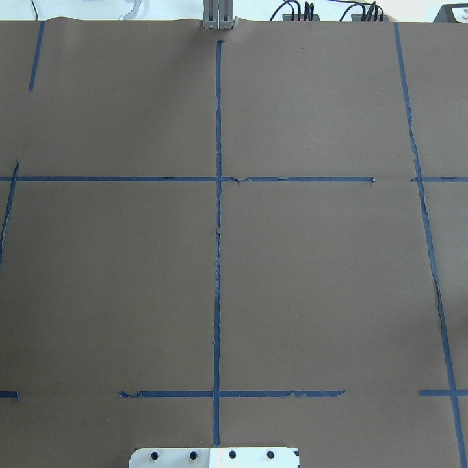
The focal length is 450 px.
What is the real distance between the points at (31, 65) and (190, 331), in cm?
67.6
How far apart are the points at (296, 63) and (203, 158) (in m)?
0.313
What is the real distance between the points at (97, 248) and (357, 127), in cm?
57.7
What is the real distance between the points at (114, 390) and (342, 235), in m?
0.491
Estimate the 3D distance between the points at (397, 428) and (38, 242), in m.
0.708
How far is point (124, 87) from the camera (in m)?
0.976
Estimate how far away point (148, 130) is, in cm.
93.6
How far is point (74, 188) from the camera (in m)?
0.888
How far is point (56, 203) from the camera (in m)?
0.874
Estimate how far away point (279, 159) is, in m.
0.915
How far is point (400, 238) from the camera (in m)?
0.857
